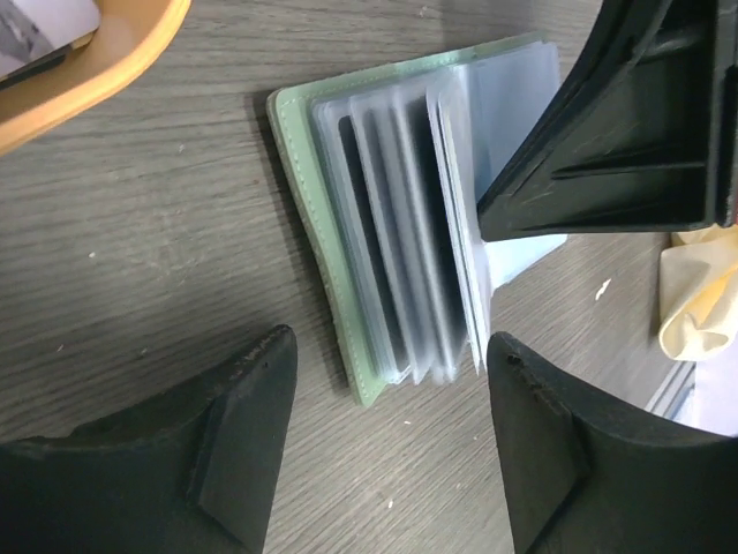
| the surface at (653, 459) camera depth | 5 cm |
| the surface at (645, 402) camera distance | 46 cm |
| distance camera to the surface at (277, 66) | 14 cm |
